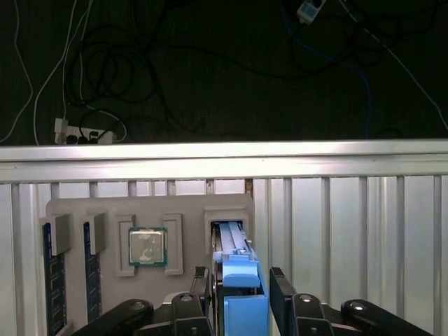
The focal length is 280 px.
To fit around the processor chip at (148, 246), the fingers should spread 3.6 centimetres.
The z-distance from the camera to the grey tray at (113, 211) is 27.4 centimetres.
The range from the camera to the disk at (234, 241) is 18.1 centimetres.
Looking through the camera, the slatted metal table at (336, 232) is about 28.8 centimetres away.
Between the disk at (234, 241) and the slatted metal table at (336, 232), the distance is 15.4 centimetres.
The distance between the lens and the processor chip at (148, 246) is 26.4 centimetres.
